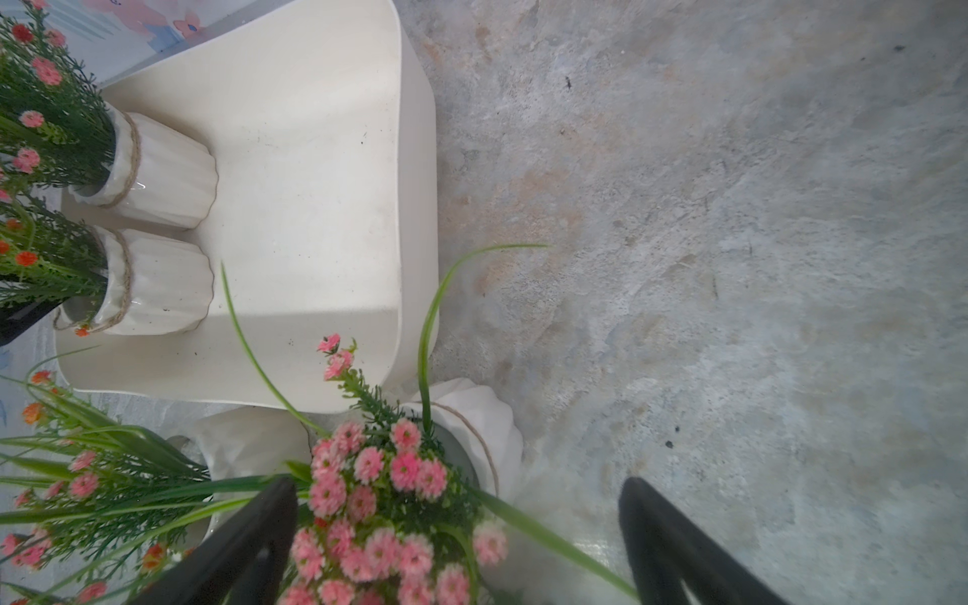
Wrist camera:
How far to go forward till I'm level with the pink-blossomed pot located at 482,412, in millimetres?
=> 88
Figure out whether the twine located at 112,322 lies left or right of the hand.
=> left
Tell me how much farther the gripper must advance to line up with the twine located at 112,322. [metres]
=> 0.18
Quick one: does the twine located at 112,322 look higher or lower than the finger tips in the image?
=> higher
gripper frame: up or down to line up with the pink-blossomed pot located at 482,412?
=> down
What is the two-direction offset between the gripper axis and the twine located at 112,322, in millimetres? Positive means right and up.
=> [-297, -53]
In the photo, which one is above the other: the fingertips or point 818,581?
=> the fingertips
